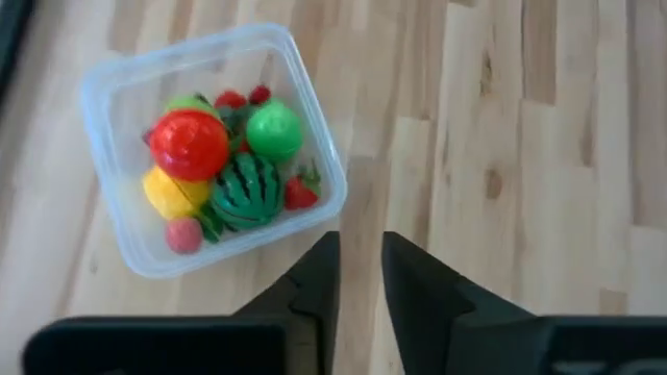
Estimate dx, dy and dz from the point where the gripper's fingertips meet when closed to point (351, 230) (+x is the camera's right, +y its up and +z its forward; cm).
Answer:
(0.4, -1.8, 20.8)

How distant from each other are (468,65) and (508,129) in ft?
0.265

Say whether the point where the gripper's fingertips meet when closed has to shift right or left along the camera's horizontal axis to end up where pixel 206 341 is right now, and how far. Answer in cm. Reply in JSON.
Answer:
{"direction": "left", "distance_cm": 2.3}

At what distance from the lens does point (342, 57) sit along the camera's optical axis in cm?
34.0

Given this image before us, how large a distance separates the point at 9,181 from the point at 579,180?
544 millimetres

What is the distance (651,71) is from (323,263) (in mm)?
511

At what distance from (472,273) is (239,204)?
0.232 meters

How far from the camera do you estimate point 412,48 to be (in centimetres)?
35.3

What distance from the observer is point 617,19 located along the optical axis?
0.395m

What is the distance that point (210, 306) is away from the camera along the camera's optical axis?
0.291 m

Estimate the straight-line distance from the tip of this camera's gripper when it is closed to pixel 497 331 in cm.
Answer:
6.6

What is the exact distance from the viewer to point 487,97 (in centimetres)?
35.7

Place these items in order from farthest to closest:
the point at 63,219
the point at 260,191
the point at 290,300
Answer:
the point at 63,219, the point at 260,191, the point at 290,300

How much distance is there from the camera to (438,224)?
331 millimetres

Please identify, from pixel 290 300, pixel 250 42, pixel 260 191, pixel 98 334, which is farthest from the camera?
pixel 250 42

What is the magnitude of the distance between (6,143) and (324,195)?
0.907 feet

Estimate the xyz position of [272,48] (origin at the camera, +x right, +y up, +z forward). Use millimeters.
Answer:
(-63, 140, 331)

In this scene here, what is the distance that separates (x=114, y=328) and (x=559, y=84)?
17.85 inches

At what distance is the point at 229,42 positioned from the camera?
1.071 feet

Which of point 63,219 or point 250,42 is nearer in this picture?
point 63,219

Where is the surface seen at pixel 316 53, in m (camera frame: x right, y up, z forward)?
(-0.020, 0.137, 0.337)

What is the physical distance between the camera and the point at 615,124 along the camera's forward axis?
376 mm

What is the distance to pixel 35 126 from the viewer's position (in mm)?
291

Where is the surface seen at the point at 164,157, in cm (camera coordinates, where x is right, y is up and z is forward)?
(-12.1, 2.3, 23.6)

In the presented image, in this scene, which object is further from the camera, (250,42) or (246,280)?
(250,42)

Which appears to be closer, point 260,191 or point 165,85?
point 260,191

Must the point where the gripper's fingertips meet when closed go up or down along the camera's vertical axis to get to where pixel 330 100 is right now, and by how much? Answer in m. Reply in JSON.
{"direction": "up", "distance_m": 0.108}
